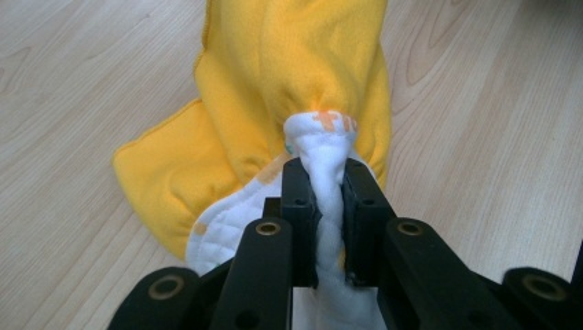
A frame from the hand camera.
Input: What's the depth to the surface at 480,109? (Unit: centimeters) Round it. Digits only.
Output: 21
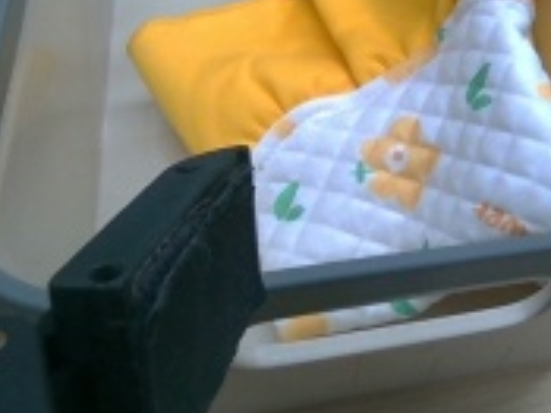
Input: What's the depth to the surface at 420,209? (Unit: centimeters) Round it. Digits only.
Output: 22
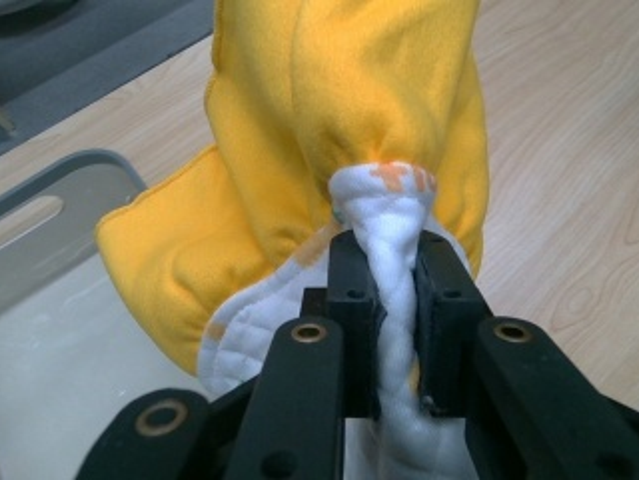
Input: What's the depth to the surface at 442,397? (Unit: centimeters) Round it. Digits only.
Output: 8
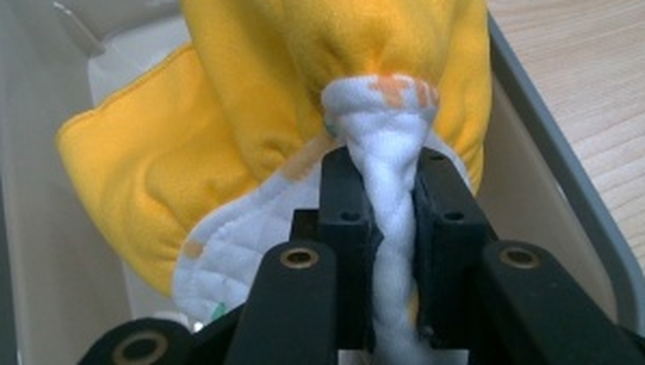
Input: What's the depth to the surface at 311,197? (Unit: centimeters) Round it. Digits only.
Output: 11
